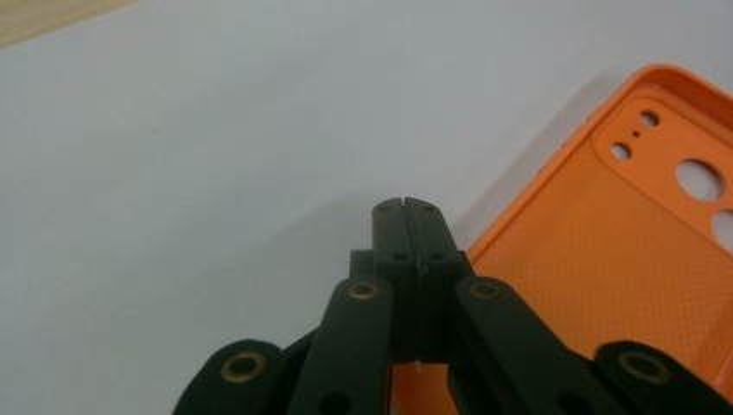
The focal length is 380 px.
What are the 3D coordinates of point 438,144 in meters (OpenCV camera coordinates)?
(0.026, -0.023, 0.135)

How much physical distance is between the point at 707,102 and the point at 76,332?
0.725 feet

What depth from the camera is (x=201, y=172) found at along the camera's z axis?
0.125 metres

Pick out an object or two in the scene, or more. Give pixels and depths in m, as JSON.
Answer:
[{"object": "orange phone case", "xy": [605, 241], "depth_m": 0.122}, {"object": "white table", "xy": [189, 147], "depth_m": 0.129}]

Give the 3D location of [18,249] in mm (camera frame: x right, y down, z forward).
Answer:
(-104, 13, 111)

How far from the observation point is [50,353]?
0.101 metres

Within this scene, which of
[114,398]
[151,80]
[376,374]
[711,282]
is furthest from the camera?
[151,80]

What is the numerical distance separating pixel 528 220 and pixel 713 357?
0.057 meters

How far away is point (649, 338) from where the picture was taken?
0.099 m

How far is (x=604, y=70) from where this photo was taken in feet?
0.508

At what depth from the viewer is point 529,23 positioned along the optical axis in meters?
0.164

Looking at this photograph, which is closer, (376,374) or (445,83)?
(376,374)

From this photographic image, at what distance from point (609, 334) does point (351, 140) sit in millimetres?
97

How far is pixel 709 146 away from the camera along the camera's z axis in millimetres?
137

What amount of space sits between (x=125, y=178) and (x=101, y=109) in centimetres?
3.2

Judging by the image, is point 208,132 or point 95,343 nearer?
point 95,343

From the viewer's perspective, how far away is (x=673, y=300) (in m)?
0.115

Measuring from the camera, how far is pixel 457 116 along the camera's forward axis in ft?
0.461
